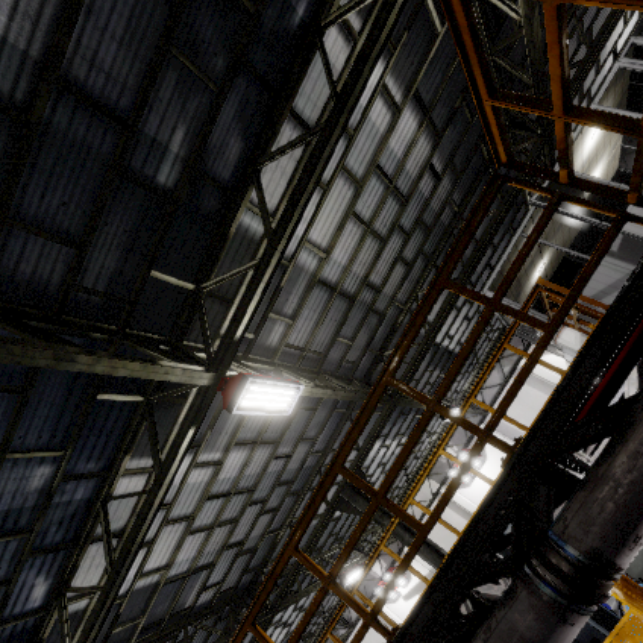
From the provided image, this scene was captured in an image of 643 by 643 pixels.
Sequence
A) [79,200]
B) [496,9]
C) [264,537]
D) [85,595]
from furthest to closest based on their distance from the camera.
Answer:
[264,537] → [496,9] → [85,595] → [79,200]

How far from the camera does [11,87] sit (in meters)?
4.56

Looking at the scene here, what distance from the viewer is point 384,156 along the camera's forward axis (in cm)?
984

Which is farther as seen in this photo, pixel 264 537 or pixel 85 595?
pixel 264 537

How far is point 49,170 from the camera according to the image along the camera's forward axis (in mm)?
5074

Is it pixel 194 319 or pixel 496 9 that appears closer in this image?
pixel 194 319

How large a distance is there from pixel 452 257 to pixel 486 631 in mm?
3032

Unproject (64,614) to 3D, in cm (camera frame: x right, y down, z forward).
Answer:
(-437, 497, 739)

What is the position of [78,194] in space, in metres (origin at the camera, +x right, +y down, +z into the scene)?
(-2.69, -1.35, 5.40)

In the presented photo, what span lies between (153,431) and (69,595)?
12.7 feet

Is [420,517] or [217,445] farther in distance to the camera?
[420,517]

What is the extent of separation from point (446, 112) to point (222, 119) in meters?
6.11

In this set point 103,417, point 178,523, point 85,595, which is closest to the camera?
point 103,417

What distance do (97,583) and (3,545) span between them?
267 centimetres

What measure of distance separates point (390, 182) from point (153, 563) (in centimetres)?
932

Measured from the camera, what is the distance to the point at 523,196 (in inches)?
684

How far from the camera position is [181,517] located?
9.65m

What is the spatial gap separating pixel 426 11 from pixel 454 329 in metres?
11.5

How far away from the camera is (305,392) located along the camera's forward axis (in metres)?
8.98

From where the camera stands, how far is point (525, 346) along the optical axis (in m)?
26.5

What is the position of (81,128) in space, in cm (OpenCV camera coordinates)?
(-250, -196, 518)

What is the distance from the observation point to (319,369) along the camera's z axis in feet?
37.4

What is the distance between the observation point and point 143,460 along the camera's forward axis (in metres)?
8.00
